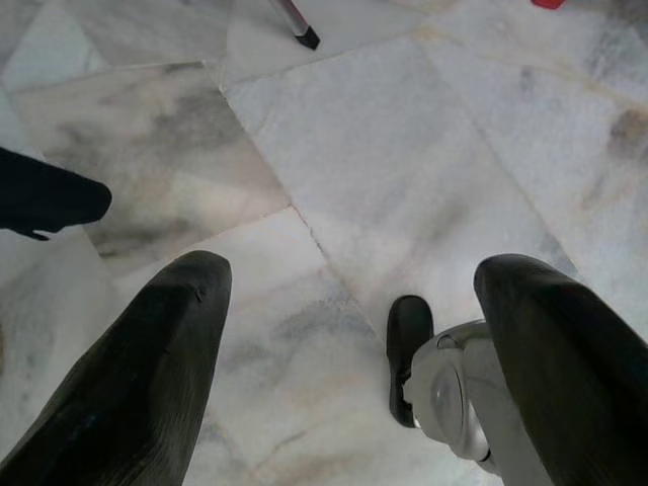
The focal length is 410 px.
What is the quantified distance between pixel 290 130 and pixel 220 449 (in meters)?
0.521

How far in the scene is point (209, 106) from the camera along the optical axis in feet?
2.288

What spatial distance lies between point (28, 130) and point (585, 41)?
0.972m

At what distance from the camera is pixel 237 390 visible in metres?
0.639

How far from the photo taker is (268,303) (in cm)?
65.5

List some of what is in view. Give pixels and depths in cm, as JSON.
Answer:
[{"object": "marble floor", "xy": [406, 172], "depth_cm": 67.8}]

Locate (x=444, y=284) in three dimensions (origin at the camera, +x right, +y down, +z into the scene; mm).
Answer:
(188, 67, 655)

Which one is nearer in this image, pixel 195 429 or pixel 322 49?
pixel 195 429

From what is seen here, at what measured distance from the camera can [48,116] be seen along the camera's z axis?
70.4 centimetres

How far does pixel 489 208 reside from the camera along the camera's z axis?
67.1 cm

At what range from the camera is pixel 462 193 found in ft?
2.211

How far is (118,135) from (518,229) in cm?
68.6

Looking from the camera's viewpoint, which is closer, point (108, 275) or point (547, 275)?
point (547, 275)

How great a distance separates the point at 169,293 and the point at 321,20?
0.751 meters

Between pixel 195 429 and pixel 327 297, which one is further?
pixel 327 297

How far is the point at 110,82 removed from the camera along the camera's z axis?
27.87 inches

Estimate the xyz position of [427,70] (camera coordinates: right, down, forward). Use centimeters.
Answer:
(17.2, -29.3, 69.9)

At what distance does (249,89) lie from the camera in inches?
27.55
